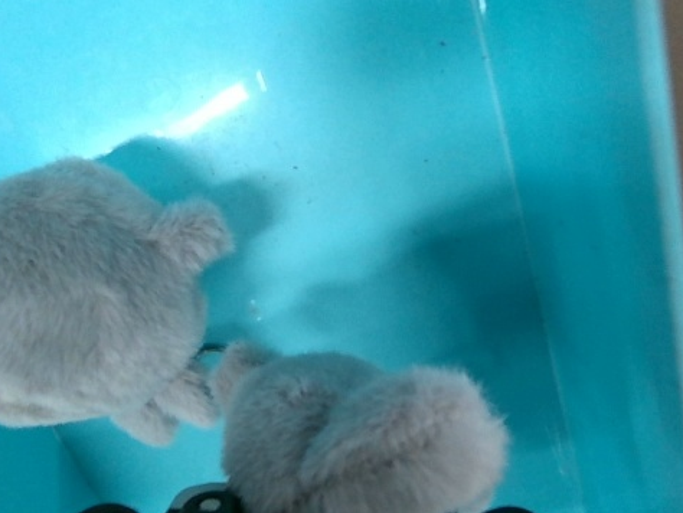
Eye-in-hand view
toy position in the image:
[355, 451]
line length point [332, 456] to point [323, 512] (cm):
1.1
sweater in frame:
No
camera range to point [77, 415] (cm):
17.0
